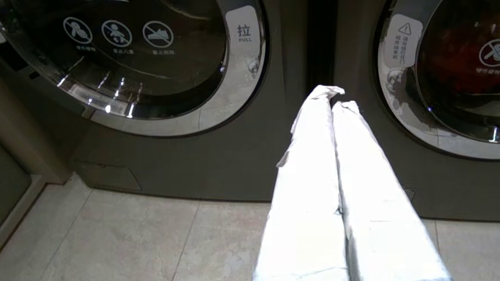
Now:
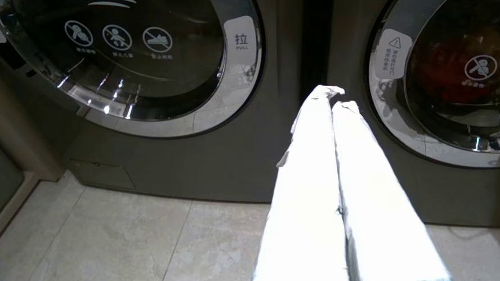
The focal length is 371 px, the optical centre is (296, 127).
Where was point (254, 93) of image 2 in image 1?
[258, 89]
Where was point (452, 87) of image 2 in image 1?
[466, 76]
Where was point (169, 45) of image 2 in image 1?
[170, 40]
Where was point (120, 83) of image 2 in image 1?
[121, 81]
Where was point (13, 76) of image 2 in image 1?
[15, 78]
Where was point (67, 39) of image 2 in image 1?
[67, 37]
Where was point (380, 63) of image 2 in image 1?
[389, 51]
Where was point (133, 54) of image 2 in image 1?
[134, 51]
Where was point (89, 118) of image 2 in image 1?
[94, 119]
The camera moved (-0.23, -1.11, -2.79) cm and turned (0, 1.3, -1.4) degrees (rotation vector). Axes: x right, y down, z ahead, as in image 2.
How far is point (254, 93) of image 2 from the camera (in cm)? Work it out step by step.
Same point in image 1: (258, 89)
Lens distortion: small
With the camera's turn undone = (258, 89) rotated by (0, -1.3, 1.4) degrees = (250, 88)
Disparity in y = 88 - 93 = -5 px, too small to triangulate
Depth by eye ≈ 77.8 cm
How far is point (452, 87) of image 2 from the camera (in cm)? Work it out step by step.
Same point in image 1: (466, 76)
Lens distortion: small
With the camera's turn undone = (466, 76) rotated by (0, -1.3, 1.4) degrees = (457, 81)
Disparity in y = 81 - 87 = -6 px, too small to triangulate
Depth by eye ≈ 70.1 cm
